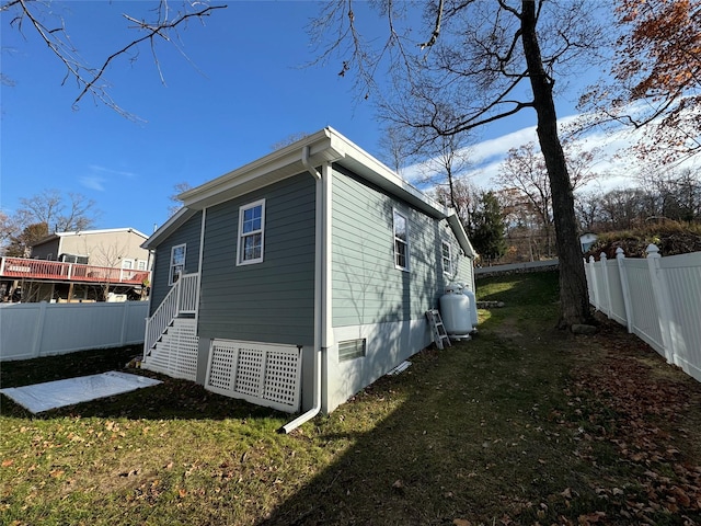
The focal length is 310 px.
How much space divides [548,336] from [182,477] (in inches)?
325

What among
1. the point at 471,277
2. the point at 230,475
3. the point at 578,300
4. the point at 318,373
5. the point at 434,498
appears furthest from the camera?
the point at 471,277

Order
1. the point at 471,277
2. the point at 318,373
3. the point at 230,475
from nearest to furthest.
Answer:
the point at 230,475 < the point at 318,373 < the point at 471,277

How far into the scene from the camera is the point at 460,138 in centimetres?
1425

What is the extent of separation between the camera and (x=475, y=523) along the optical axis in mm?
2557

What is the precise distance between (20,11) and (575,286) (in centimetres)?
1035

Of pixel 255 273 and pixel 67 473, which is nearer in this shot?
pixel 67 473

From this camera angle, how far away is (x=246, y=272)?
6.50m

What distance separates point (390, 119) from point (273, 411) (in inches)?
362

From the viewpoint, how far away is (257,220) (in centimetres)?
660

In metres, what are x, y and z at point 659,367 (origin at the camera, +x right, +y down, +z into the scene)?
(5.09, 1.72, 5.03)

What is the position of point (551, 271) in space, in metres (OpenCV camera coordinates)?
(12.91, 0.53, 19.61)

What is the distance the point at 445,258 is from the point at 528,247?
81.7 ft

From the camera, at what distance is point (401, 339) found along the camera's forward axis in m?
7.27

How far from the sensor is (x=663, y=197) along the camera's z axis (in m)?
21.6

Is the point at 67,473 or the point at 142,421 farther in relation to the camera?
the point at 142,421

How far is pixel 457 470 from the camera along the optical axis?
3.29 m

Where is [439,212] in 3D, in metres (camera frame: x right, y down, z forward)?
(2.93, -1.67, 10.01)

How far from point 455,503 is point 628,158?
46.3 ft

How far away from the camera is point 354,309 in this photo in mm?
5805

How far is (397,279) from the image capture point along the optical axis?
7.42 meters

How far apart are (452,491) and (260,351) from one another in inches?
159

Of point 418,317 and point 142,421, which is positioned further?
point 418,317
